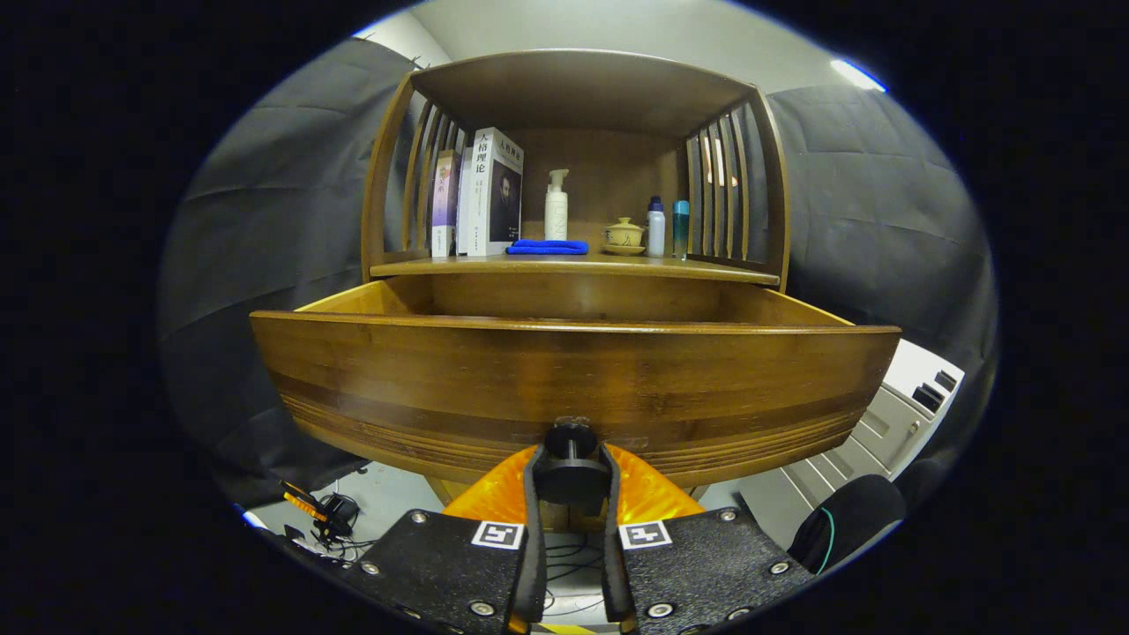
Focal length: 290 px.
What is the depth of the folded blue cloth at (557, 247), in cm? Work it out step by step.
Real size ≈ 13.9 cm
Edge pixels: (510, 246), (588, 248)
Apparent size = √((588 − 510)² + (248 − 246)²) = 78 px
Distance from the camera = focal length × real size ÷ apparent size = 290 × 13.9 ÷ 78 = 51.7 cm
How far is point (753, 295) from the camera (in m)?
0.335
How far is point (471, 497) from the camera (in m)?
0.088
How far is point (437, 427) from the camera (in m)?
0.153
